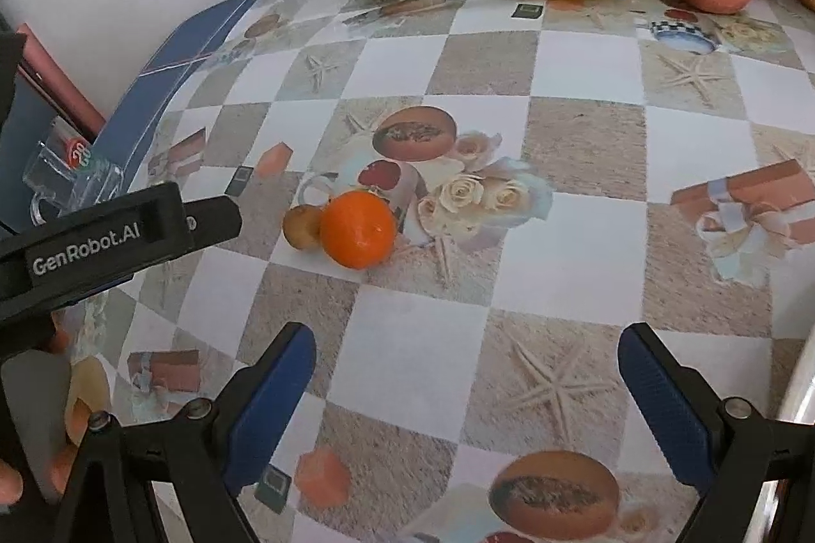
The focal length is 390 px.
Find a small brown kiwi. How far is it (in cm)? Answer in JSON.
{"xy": [301, 227], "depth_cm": 19.2}
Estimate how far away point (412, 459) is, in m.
0.145
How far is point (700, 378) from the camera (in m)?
0.076
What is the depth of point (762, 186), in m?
0.162
